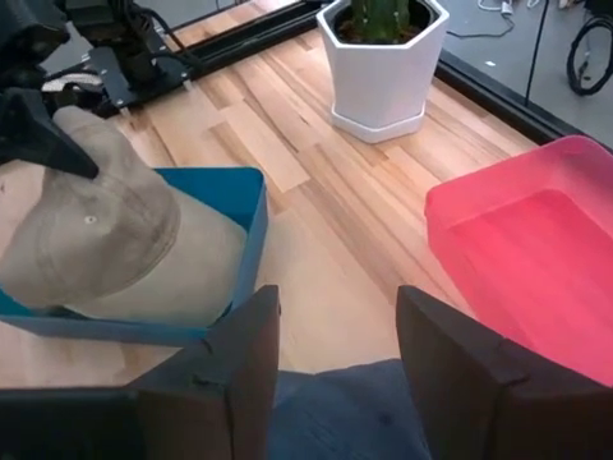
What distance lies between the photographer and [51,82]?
73.9cm

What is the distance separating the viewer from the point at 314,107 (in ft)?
2.004

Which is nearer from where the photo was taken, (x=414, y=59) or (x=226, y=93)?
(x=414, y=59)

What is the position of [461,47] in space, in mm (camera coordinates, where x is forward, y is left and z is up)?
(2228, -833, 976)

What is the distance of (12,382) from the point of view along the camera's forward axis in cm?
40.7

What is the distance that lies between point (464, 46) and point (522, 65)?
32.9 centimetres

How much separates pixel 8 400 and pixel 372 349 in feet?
1.232

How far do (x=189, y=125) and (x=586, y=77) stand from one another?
205.1cm

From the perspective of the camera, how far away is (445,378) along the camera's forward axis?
7.9 centimetres

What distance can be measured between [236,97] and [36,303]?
1.395 feet

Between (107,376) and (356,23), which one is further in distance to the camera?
(356,23)

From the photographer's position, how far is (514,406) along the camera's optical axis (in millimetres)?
59

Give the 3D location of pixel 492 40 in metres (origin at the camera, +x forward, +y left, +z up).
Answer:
(2.238, -1.002, 1.022)

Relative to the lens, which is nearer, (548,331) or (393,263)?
(548,331)

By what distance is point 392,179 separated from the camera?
20.01 inches

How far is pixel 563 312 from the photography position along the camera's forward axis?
0.386m

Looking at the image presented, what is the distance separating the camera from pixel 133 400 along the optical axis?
34 mm
